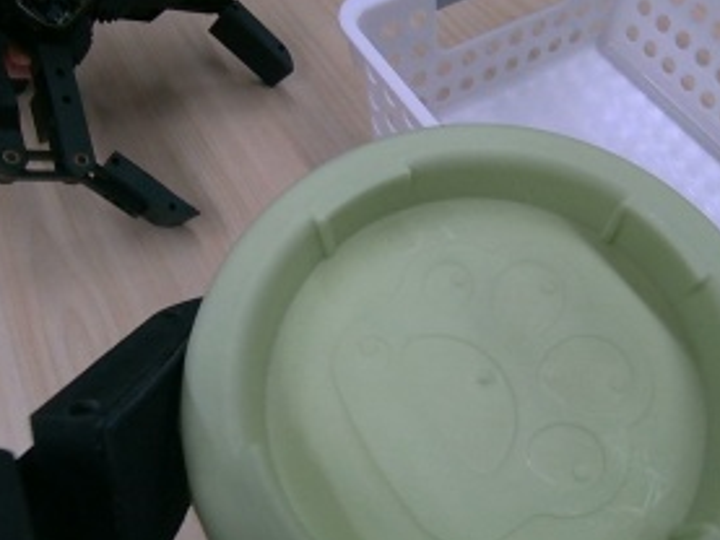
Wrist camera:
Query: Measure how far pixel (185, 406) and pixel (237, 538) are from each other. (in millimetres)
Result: Around 17 mm, point to point.
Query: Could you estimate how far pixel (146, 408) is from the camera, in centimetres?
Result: About 7.0 cm from the camera.
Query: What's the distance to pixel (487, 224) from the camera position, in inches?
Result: Pixel (487, 224) sits about 3.4 in away.
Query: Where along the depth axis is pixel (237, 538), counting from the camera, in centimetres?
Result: 6.3 cm from the camera.
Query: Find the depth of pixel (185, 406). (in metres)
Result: Pixel (185, 406) sits about 0.072 m away.
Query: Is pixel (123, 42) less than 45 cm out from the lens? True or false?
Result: True
